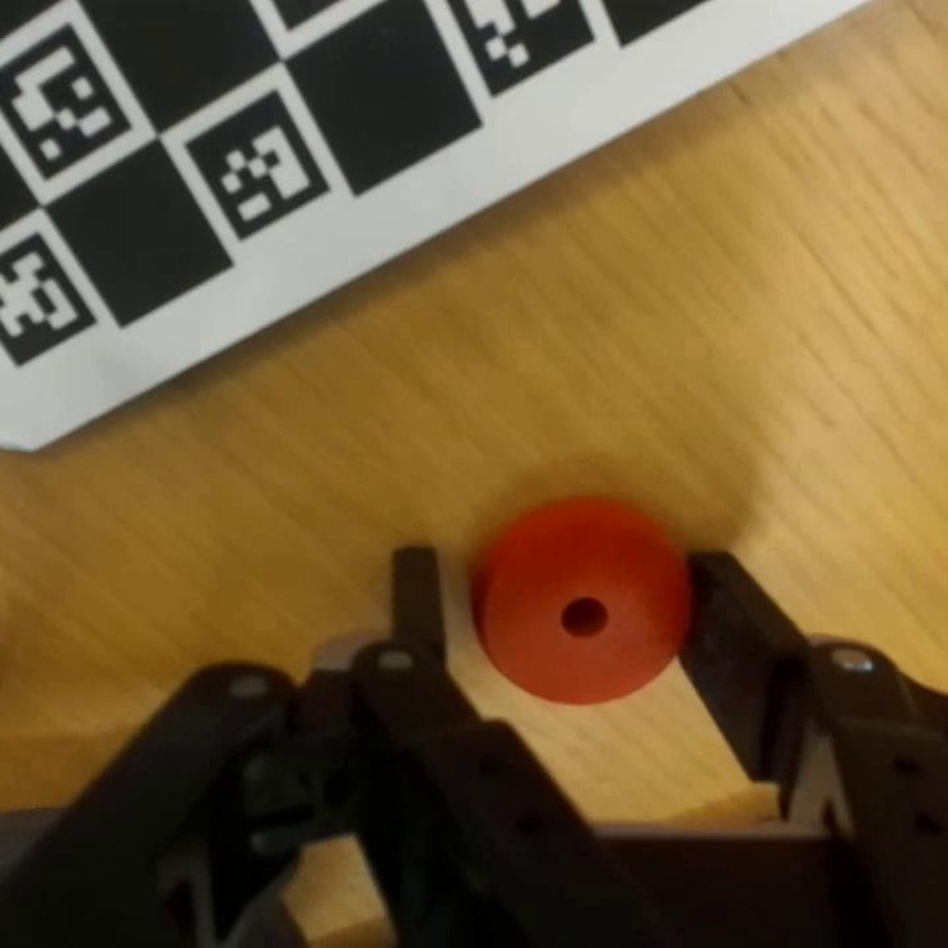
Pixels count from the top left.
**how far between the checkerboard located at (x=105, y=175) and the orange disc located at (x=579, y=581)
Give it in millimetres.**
93 millimetres

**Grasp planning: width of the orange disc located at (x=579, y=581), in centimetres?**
3.5 centimetres

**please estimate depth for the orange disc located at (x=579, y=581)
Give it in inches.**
6.0 inches

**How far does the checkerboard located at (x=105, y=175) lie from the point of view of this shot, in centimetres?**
13.6 centimetres

